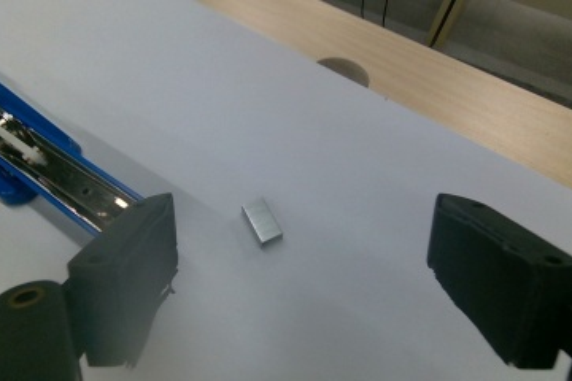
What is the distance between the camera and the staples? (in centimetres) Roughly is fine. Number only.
18
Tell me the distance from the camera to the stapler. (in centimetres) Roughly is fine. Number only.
17
